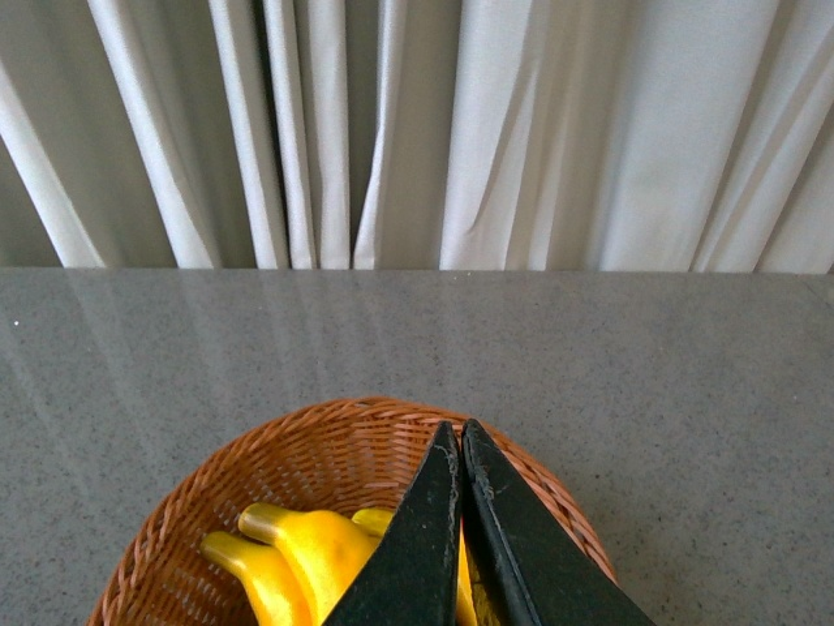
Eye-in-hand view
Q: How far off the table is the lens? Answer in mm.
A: The camera is at 309 millimetres.
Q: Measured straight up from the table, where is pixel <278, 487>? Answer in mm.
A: It's 36 millimetres up.
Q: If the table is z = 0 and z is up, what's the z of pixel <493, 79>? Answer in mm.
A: It's 211 millimetres up.
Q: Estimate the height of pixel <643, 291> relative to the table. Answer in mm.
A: Its height is 0 millimetres.
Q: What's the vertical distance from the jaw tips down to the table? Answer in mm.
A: The drop is 231 millimetres.
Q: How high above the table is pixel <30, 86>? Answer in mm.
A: Its height is 199 millimetres.
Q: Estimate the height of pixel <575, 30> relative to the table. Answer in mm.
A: It's 247 millimetres up.
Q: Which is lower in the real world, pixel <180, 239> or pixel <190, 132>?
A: It's pixel <180, 239>.
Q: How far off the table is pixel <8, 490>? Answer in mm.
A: Its height is 0 millimetres.
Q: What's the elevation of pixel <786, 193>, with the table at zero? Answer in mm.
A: It's 103 millimetres up.
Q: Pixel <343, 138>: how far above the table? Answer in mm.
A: It's 151 millimetres up.
